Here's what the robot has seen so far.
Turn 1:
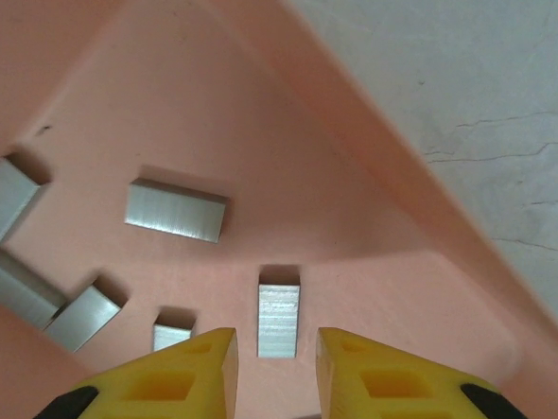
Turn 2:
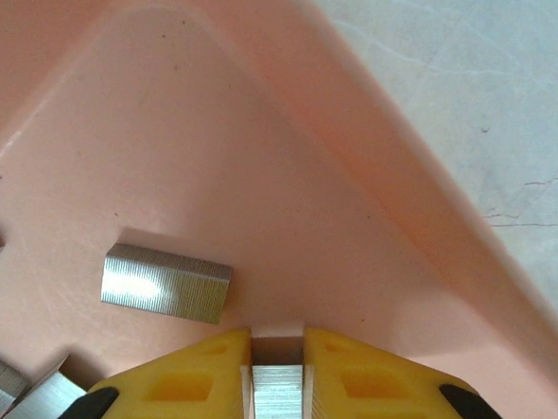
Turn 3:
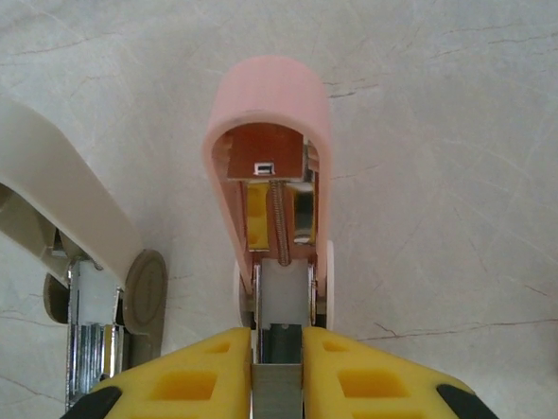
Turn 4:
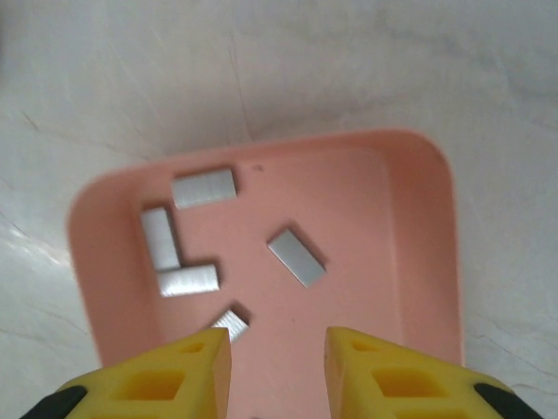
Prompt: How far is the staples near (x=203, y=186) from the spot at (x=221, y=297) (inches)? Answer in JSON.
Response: {"estimate_in": 2.1}

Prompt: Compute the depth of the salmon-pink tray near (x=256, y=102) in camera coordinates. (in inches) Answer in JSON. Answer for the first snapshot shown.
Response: {"estimate_in": 3.9}

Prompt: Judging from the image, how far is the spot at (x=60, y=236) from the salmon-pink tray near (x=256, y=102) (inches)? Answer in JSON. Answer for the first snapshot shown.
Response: {"estimate_in": 2.8}

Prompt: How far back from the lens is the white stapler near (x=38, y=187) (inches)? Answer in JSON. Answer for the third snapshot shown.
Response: {"estimate_in": 2.6}

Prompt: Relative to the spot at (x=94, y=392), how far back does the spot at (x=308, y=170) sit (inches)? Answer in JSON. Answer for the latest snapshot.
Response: {"estimate_in": 4.0}

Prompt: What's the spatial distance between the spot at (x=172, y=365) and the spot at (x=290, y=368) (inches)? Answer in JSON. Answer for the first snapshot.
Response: {"estimate_in": 2.7}

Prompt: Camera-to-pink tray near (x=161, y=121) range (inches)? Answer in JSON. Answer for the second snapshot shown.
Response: {"estimate_in": 2.9}

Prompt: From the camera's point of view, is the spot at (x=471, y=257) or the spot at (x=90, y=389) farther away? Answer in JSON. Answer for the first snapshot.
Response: {"estimate": "spot at (x=471, y=257)"}

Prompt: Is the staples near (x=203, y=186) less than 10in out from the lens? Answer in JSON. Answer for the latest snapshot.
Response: {"estimate": true}

